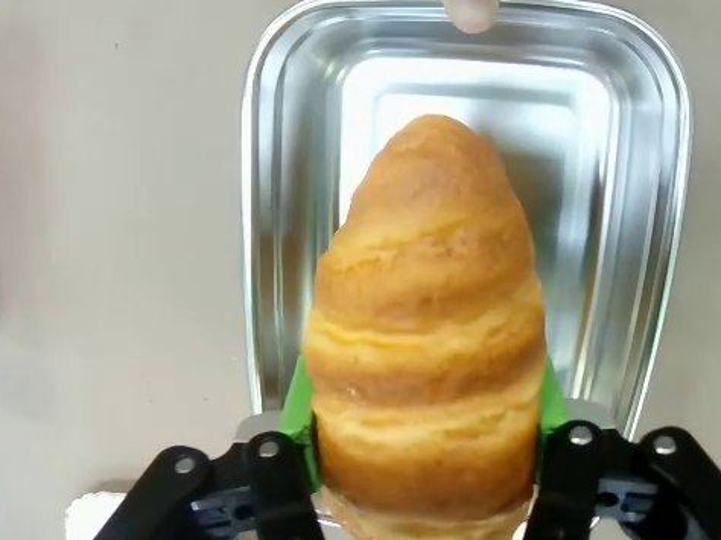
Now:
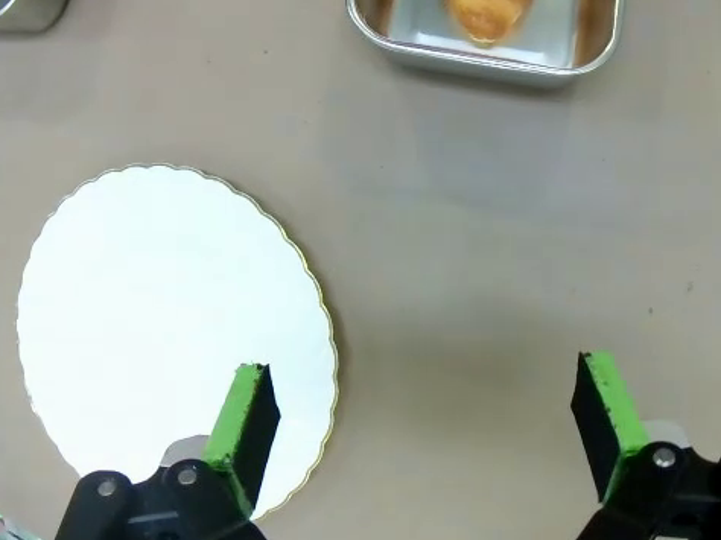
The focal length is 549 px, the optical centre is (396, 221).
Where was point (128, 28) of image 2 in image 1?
[60, 344]
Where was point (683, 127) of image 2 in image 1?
hidden
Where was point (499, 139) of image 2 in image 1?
hidden
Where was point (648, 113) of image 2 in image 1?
hidden
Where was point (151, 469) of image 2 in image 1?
out of view
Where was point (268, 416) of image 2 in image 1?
on the gripper
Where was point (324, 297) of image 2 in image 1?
out of view
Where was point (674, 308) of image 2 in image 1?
out of view
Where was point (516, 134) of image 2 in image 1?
hidden
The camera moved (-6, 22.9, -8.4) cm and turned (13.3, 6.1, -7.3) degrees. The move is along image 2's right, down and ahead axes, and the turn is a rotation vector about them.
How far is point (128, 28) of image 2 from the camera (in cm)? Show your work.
Match in image 1: (60, 344)
Lens distortion: too large to triangulate
Depth ≈ 31.2 cm
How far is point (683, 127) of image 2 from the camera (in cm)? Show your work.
Match in image 1: hidden, so can't triangulate
Depth ≈ 27.4 cm
